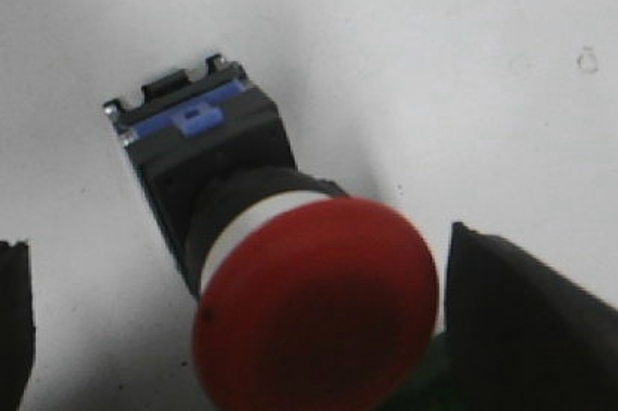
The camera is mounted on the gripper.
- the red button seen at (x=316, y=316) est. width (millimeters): 38
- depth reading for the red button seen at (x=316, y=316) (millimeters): 103
